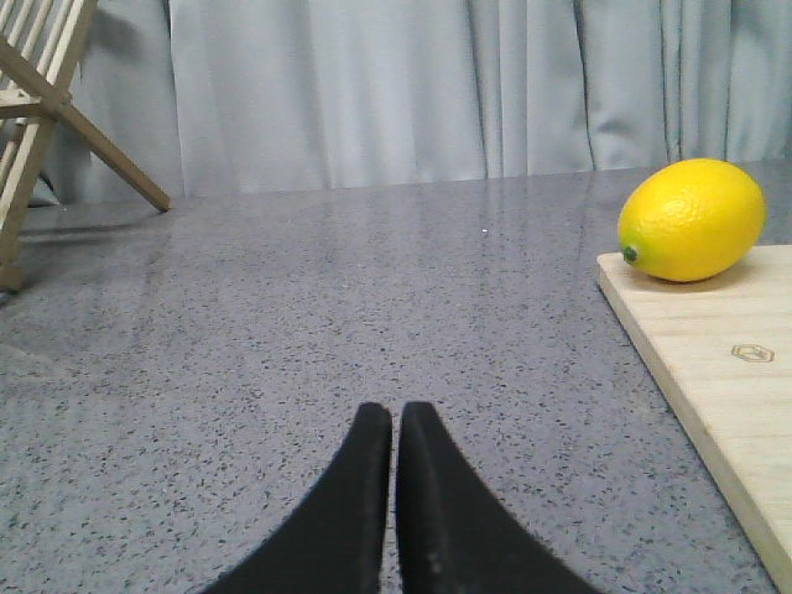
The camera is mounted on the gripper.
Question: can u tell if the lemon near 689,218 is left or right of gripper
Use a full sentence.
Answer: Horizontally, the lemon near 689,218 is offset from the gripper to the right.

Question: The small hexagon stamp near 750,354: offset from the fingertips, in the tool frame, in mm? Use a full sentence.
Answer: The fingertips will meet the small hexagon stamp near 750,354 after a gripper-frame move of 161mm to the right, 60mm down and 147mm forward.

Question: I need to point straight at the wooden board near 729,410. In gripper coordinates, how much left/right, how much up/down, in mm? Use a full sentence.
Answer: In the gripper's frame, pointing the fingers straight at the wooden board near 729,410 calls for a shift of 132mm to the right and 63mm down.

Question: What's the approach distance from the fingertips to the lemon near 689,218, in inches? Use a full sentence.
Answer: Moving straight along its axis, the tool tip reaches the level of the lemon near 689,218 after 8.4in.

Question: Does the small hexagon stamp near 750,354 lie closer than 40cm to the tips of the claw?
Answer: yes

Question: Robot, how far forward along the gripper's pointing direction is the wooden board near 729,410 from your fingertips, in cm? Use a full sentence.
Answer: Along the gripper's pointing direction, the wooden board near 729,410 lies ahead of the fingertips by 10.8cm.

